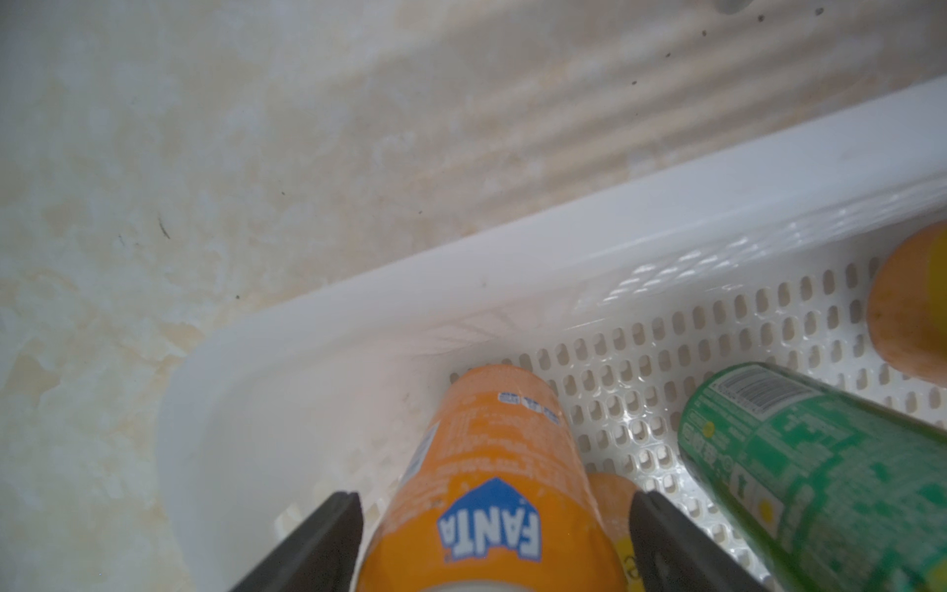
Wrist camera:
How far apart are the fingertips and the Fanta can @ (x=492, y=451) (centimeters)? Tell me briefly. Measured at the fingertips, my distance to the Fanta can @ (x=492, y=451) is 2.0 cm.
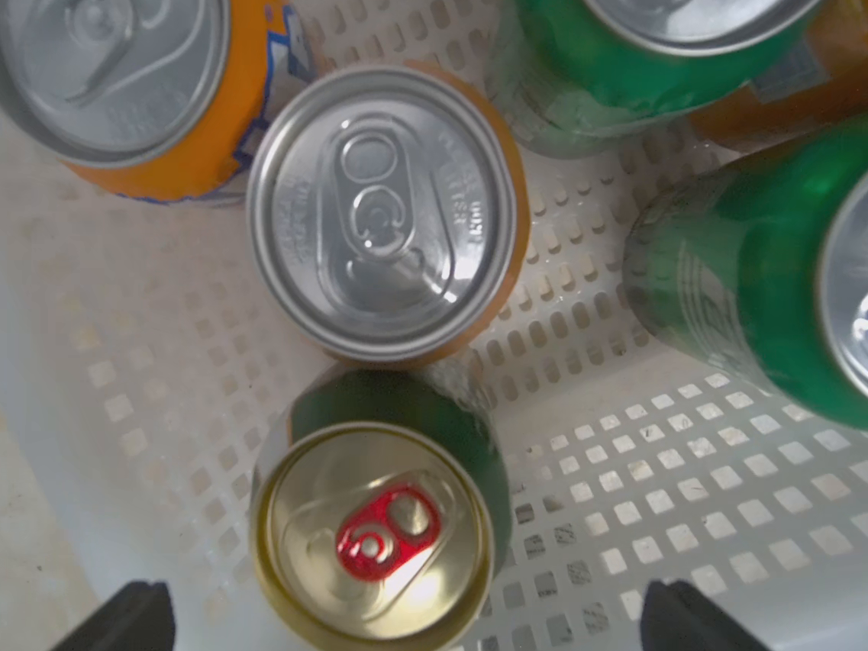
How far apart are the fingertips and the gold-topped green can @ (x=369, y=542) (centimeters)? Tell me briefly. Measured at the fingertips, my distance to the gold-topped green can @ (x=369, y=542) is 1.7 cm.
